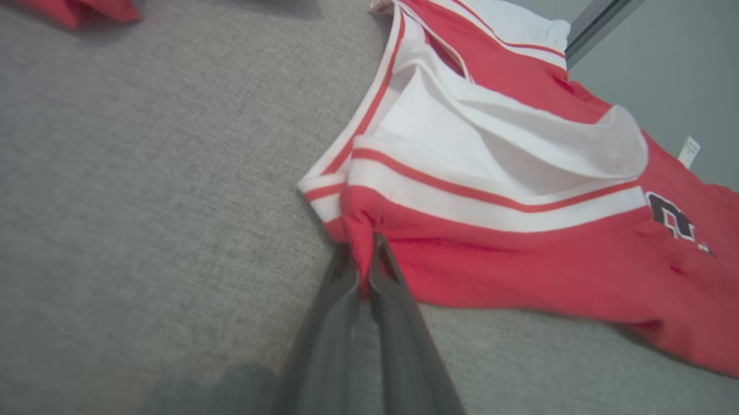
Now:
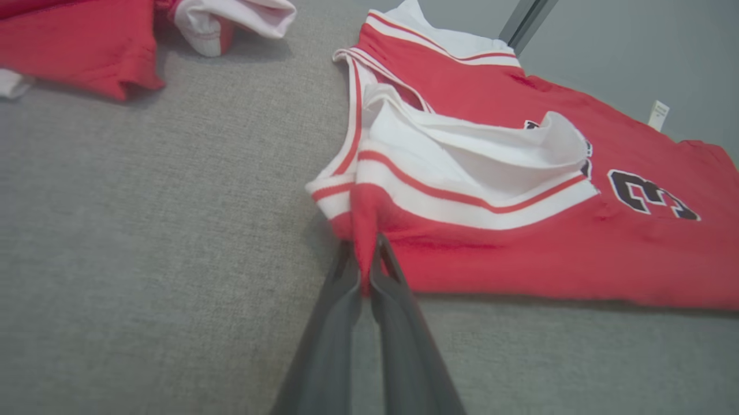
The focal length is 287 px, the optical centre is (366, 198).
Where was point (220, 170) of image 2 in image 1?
[187, 154]
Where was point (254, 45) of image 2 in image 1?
out of view
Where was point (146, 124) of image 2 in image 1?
[97, 67]
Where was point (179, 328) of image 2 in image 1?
[65, 404]
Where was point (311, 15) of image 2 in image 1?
out of view
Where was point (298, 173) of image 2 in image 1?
[298, 177]
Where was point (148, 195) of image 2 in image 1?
[67, 175]
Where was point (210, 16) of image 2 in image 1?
out of view
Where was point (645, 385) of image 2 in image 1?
out of view
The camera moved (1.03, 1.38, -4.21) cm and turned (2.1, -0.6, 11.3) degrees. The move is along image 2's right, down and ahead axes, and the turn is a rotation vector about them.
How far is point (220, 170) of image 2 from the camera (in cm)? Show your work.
Same point in image 1: (187, 154)
Lens distortion: small
With the camera's turn undone = (187, 154) rotated by (-2.1, 0.6, -11.3) degrees = (188, 200)
Shift in x = 188 - 220 = -32 px
Pixels from centre = 188 - 366 = -178 px
Depth = (focal length · move right - pixels from centre · move ahead) / shift = (287 · 1.03 - (-178) · (-4.21)) / (-32) = (295.61 - 749.38) / (-32) = -453.77 / (-32) = 14.2 cm
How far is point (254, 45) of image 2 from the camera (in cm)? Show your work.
Same point in image 1: out of view, so can't triangulate
Depth ≈ 19.3 cm
